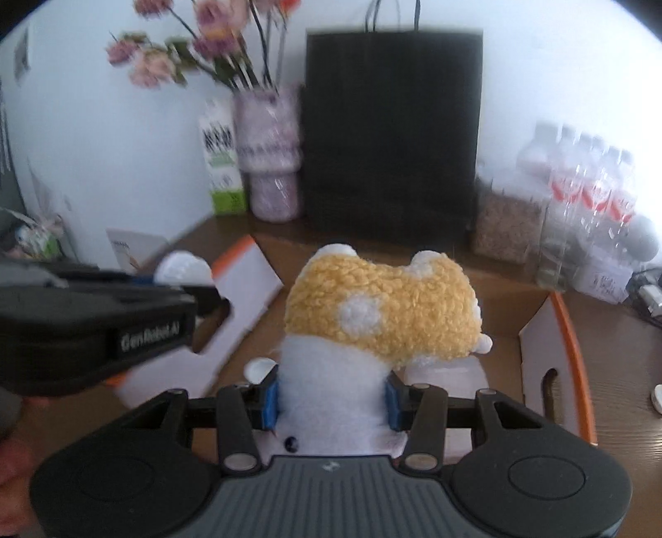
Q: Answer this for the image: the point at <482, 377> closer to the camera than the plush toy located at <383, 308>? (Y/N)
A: N
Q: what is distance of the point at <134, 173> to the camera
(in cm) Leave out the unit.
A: 75.2
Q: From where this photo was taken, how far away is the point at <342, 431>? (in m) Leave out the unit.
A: 0.101
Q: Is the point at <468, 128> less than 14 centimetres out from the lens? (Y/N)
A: N
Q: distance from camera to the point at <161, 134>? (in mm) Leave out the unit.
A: 634
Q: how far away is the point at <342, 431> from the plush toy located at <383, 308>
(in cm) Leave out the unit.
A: 4.8
